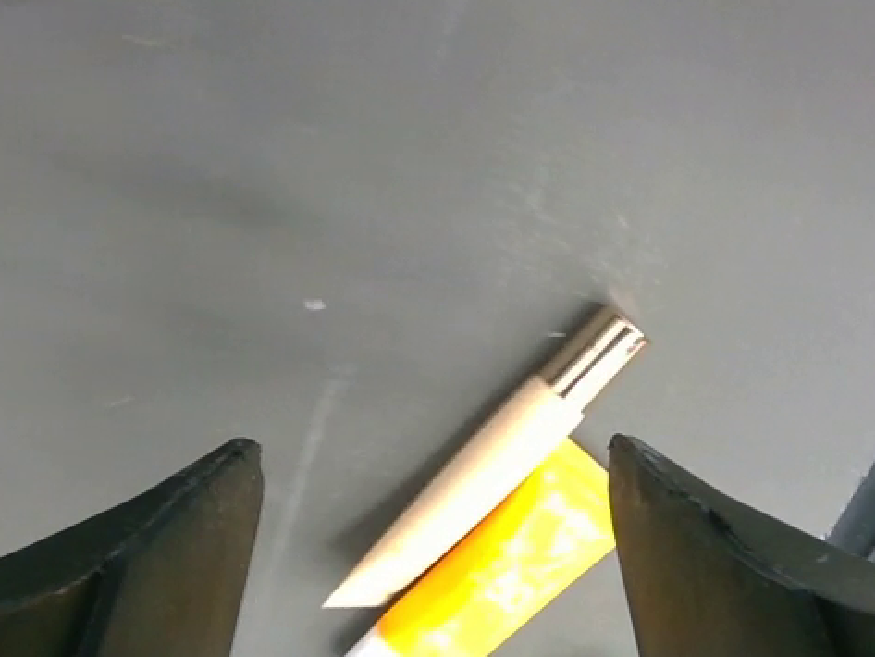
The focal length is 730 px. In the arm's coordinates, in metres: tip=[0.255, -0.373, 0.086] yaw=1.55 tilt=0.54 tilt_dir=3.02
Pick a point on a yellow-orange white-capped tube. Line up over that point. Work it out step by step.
Yellow-orange white-capped tube: at (478, 606)
Spot straight below the gripper: (420, 349)
Offset right in the picture ≈ 0.017 m
Offset up in the picture ≈ -0.081 m
Picture right, in the arm's axes = (cos(yaw), sin(yaw)) = (cos(1.55), sin(1.55)) = (0.021, 1.000)
Picture up, in the arm's axes = (-sin(yaw), cos(yaw)) = (-1.000, 0.021)
Move = offset right · picture right + offset up · picture up = 0.017 · (0.021, 1.000) + (-0.081) · (-1.000, 0.021) = (0.081, 0.015) m
Goal = tip + move = (0.255, -0.373) + (0.081, 0.015) = (0.336, -0.358) m
Length of the move = √(0.081² + 0.015²) = 0.082 m
Lined up to begin with (within 0.02 m)? 0.082 ≥ 0.02, so no
